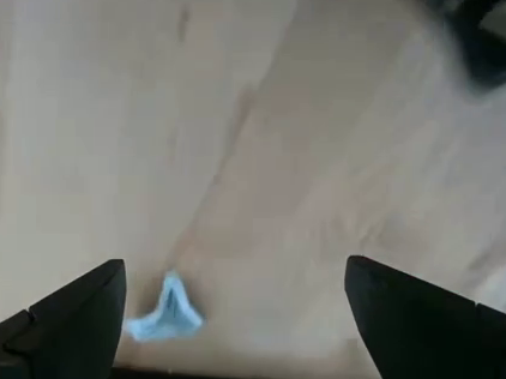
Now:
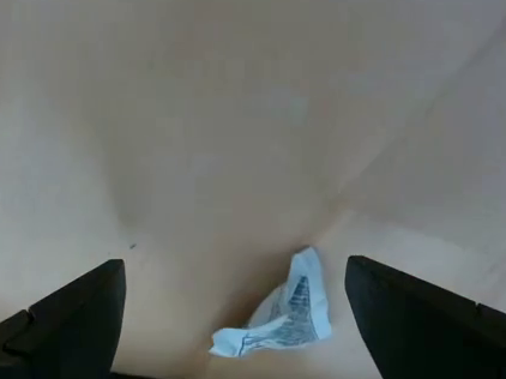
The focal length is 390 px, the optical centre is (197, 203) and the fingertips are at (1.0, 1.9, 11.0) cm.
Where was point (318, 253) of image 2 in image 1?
[179, 272]
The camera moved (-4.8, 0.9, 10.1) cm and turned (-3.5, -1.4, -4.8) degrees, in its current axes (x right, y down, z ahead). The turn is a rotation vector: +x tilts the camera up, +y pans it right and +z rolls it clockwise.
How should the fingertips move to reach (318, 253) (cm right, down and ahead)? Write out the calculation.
In image 1: (179, 272)
Lens distortion: small
Corrected for the turn = (179, 272) rotated by (3.5, 1.4, 4.8) degrees = (184, 246)
Shift in x = 184 − 318 = -134 px
Pixels from centre = 184 − 197 = -13 px
Depth = (focal length × move right − pixels from centre × move ahead) ÷ shift = (390 × (-4.8) − (-13) × 10.1) ÷ (-134) = (-1872 − (-131.3)) ÷ (-134) = -1740.7 ÷ (-134) = 13.0 cm
Right of the camera = (x − centre x) × depth ÷ focal length = (318 − 197) × 13.0 ÷ 390 = 4.0 cm
Down from the camera = (y − centre y) × depth ÷ focal length = (253 − 203) × 13.0 ÷ 390 = 1.7 cm
From the fingertips = (right, down, depth) − fingertips = (4.0, 1.7, 13.0) − (1.0, 1.9, 11.0) = (3.0, -0.2, 2.0) cm
Would the fingertips close on that exact spot? no
